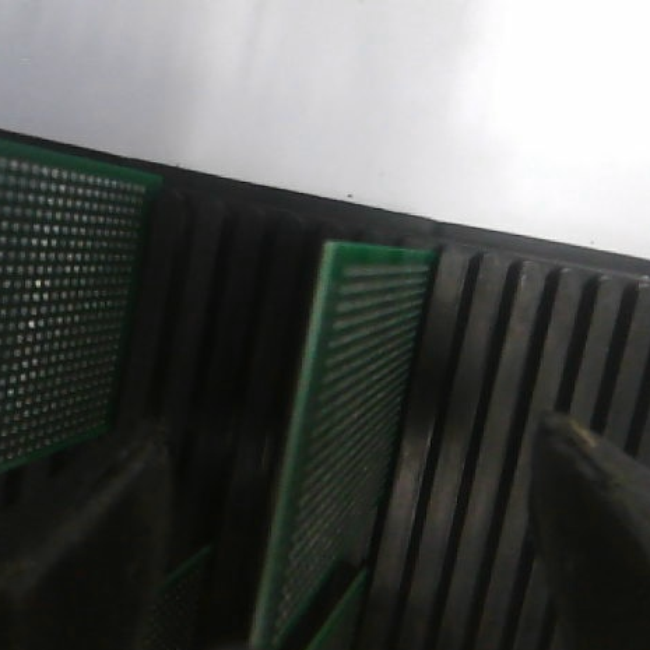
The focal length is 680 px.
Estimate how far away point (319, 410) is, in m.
0.096
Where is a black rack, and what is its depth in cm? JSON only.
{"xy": [568, 364], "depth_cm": 16.5}
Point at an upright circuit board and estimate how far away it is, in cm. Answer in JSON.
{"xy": [347, 420], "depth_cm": 11.4}
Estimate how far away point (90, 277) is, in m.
0.142
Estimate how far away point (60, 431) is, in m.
0.143
